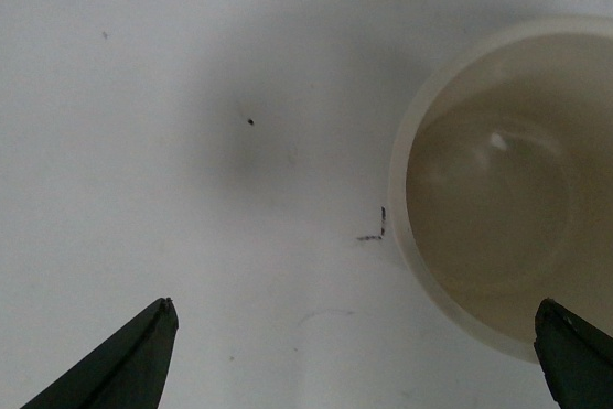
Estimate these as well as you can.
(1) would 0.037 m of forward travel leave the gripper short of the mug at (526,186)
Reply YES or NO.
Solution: YES
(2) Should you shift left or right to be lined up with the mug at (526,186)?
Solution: Right
